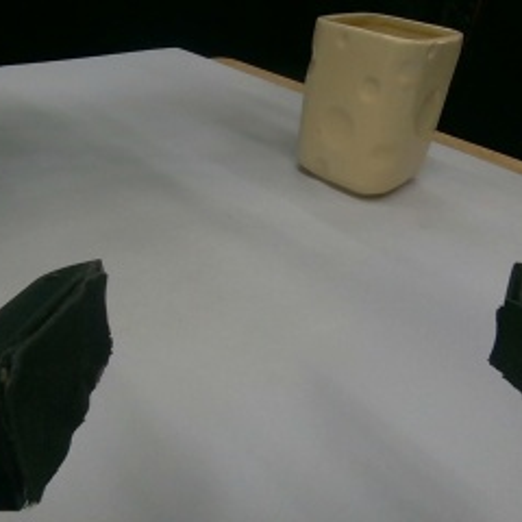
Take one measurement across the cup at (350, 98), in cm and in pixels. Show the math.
Physical size ≈ 9.8 cm
Edges: (304, 87), (437, 120)
Apparent size = √((437 - 304)² + (120 - 87)²) = 137 px
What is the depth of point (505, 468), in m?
0.178
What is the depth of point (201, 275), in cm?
25.8
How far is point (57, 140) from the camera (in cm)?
38.3
